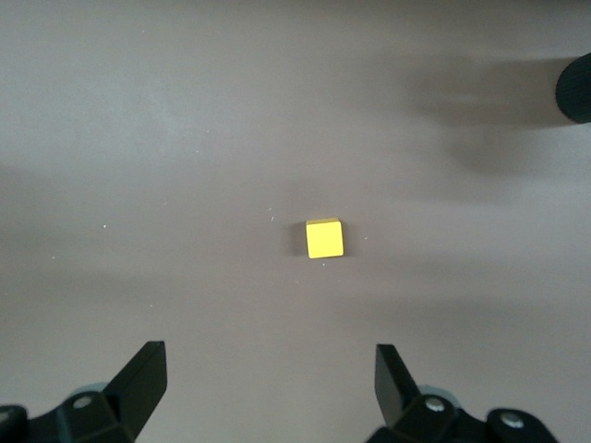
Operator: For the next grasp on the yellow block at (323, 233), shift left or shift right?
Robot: right
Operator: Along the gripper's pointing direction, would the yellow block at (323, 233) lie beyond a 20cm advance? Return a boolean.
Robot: True
